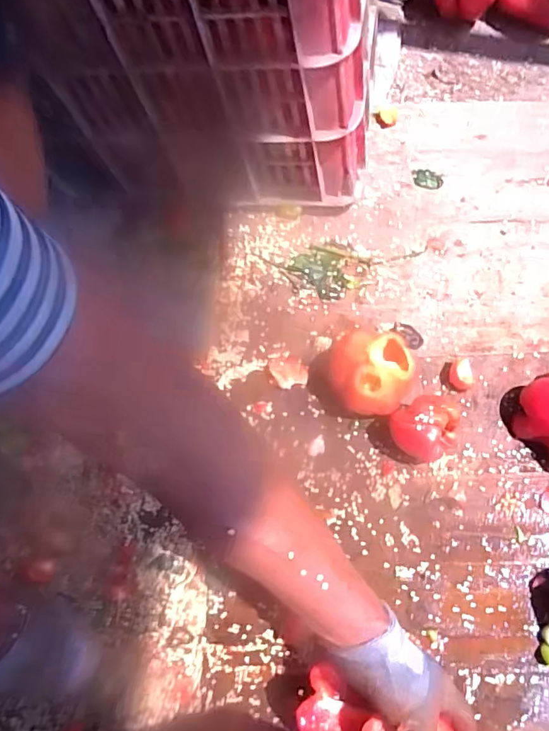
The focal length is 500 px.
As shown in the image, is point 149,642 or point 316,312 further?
point 316,312

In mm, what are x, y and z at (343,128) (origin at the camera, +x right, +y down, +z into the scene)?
(86, -250, 566)

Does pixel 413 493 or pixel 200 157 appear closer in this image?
pixel 413 493

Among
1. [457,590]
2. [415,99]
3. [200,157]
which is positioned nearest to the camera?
[457,590]

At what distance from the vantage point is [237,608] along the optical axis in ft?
1.611

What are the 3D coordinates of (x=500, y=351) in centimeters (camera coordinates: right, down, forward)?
(27.3, -1.4, 54.9)

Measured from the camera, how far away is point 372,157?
689 millimetres

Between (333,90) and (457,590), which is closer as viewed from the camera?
(457,590)

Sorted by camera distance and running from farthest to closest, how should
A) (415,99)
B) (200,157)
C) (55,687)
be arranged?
(415,99) > (200,157) > (55,687)

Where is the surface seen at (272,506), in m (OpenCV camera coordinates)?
(0.003, 0.086, 0.290)

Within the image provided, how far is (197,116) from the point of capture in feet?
1.910

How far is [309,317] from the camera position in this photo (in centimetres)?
61.4

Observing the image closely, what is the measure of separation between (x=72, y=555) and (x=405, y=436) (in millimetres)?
367

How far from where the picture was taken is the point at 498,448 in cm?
50.4

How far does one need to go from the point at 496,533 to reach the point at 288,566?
0.282 m

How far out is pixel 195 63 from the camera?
0.528 metres

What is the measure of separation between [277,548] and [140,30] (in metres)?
0.471

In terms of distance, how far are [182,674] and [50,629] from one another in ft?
0.473

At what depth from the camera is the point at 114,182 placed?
679 millimetres

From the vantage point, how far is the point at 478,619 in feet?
1.445

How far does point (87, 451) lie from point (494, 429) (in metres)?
0.462

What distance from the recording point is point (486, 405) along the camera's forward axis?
1.729 feet

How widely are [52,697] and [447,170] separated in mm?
759
